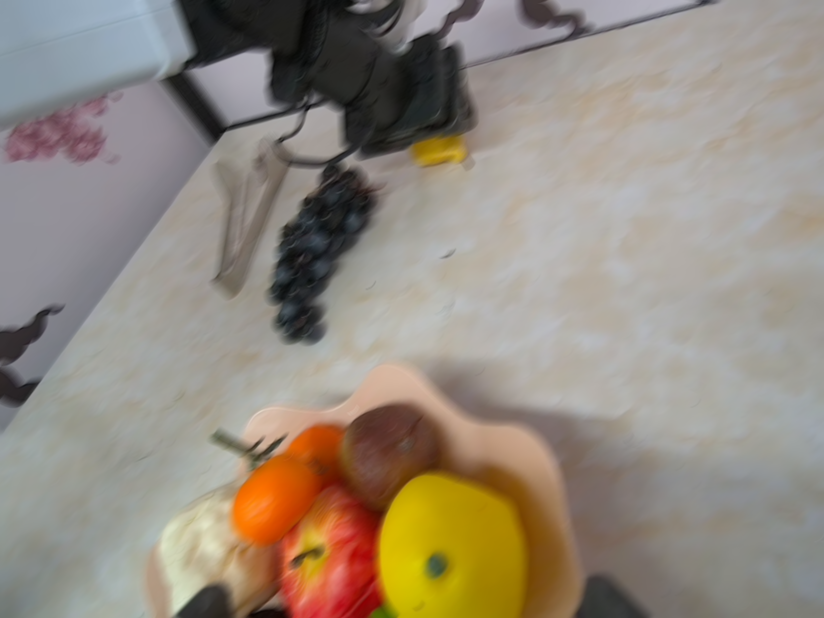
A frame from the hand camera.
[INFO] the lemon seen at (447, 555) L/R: Right
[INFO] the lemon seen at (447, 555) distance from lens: 163 millimeters
